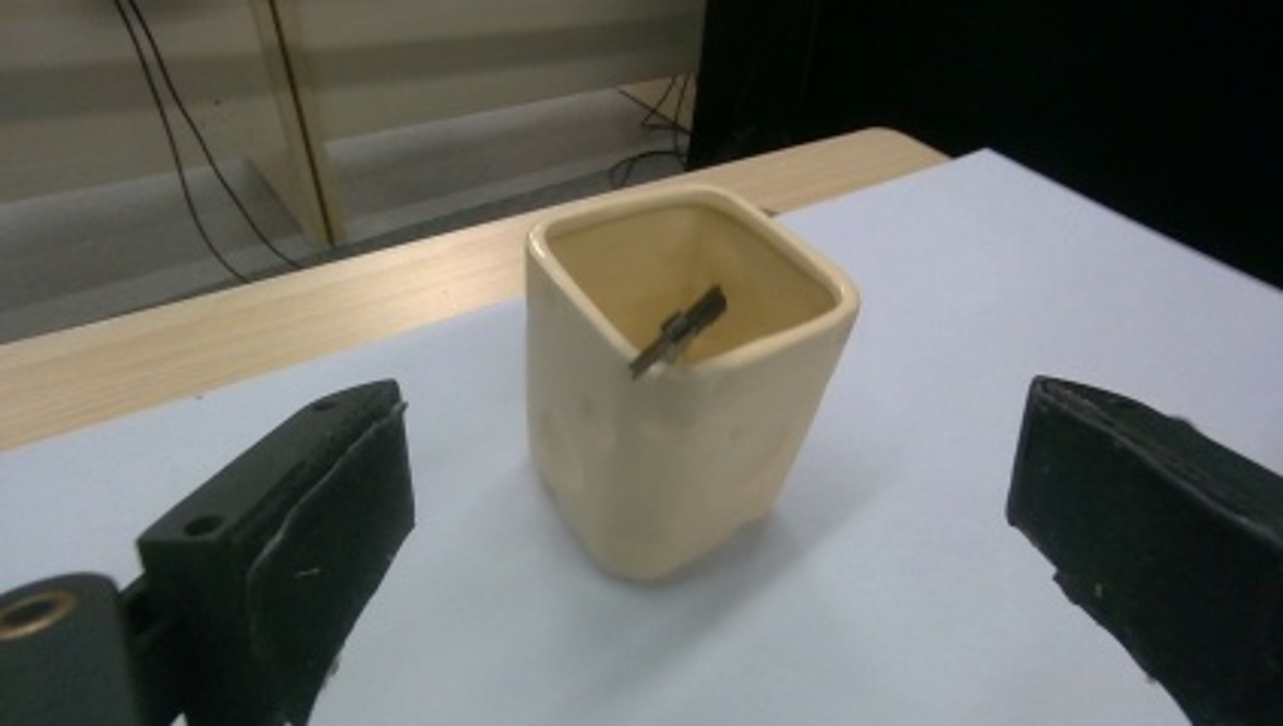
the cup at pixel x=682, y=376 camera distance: 15.9 centimeters
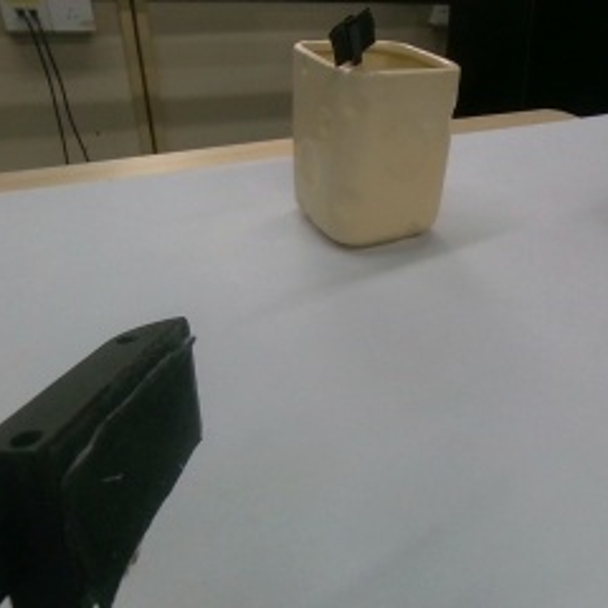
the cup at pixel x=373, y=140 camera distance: 30.5 centimeters
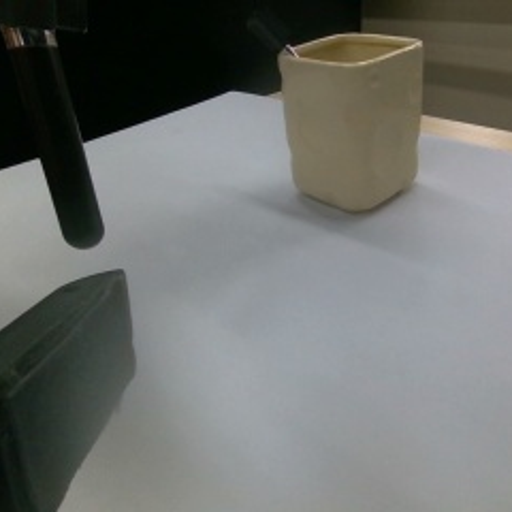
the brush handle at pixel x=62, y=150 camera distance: 17.2 centimeters
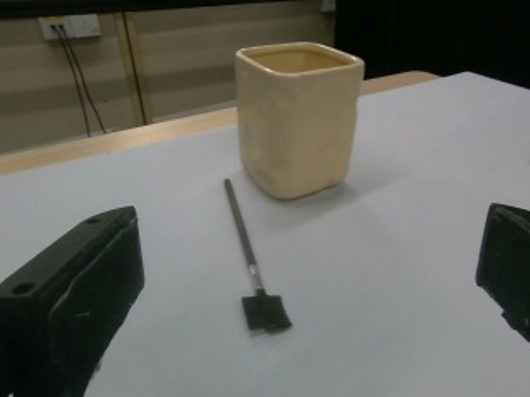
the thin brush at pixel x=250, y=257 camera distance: 25.1 centimeters
